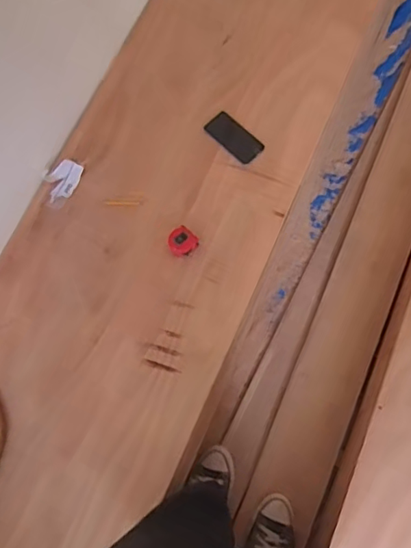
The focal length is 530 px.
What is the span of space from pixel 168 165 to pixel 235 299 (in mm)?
365

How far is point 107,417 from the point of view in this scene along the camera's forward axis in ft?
3.751

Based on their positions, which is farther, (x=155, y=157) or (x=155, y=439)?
(x=155, y=157)

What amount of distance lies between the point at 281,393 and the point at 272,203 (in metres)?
0.498

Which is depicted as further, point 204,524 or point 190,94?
point 190,94

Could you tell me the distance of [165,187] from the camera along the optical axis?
1.264 m

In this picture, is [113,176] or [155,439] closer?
[155,439]

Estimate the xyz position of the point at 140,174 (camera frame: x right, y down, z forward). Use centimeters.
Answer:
(-16.1, -24.4, 127.4)

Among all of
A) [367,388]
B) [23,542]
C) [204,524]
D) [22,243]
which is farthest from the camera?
[367,388]

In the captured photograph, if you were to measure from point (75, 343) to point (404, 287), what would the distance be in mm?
860

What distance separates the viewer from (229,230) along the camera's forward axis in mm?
1240

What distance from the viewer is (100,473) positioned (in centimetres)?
111.5

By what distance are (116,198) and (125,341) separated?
345 millimetres

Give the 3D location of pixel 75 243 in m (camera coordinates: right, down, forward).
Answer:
(-0.309, -0.072, 1.231)

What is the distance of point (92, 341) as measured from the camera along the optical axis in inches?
46.68

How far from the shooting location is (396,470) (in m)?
1.129

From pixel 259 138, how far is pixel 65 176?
489 millimetres

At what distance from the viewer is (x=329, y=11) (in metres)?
1.339

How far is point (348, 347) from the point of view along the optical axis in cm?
140.0

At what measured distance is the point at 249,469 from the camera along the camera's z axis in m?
1.344

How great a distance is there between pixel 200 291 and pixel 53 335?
34.7 centimetres

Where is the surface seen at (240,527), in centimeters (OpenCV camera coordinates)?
(8.0, 60.0, 130.0)

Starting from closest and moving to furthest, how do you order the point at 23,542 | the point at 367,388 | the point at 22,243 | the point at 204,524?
the point at 204,524
the point at 23,542
the point at 22,243
the point at 367,388
